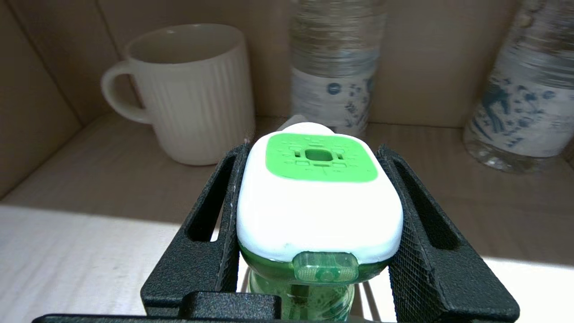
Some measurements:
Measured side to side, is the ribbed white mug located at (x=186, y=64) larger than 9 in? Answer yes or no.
No
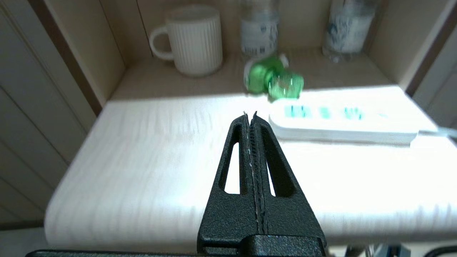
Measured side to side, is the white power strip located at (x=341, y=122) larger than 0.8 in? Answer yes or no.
Yes
